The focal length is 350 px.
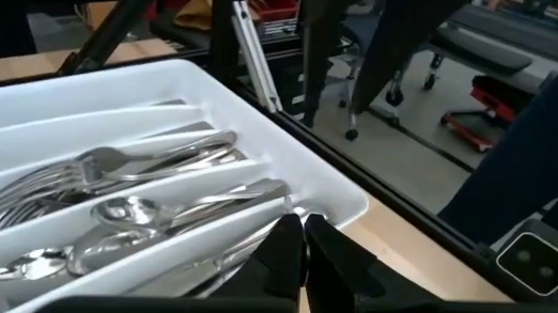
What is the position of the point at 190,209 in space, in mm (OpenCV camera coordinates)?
(-70, 42, 269)

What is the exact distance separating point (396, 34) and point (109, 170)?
0.230 m

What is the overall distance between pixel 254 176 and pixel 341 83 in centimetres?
187.6

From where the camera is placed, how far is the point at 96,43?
36.7 centimetres

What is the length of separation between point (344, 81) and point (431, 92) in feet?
2.926

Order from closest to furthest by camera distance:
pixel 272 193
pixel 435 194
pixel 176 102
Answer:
pixel 272 193, pixel 176 102, pixel 435 194

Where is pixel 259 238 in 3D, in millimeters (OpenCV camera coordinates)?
(-16, 64, 266)

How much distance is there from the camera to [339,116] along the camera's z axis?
2091mm

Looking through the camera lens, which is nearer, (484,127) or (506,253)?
(506,253)

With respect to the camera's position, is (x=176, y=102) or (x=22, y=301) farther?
(x=176, y=102)

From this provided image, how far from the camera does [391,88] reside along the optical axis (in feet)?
7.559

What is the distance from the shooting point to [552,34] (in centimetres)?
169.9

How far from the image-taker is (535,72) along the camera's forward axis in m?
1.923

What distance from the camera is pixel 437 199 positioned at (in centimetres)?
164.4

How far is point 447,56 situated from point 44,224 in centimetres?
224.3

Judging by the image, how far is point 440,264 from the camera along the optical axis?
0.308m

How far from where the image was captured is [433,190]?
169.1 cm

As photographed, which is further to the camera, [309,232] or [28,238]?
[28,238]

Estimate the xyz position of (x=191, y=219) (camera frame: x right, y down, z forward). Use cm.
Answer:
(-6.7, 4.8, 26.0)

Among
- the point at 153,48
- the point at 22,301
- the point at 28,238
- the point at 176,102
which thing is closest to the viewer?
the point at 22,301

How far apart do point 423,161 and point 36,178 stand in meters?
1.884

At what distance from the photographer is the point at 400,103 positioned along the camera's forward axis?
2318 millimetres

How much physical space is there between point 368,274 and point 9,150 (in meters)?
0.331
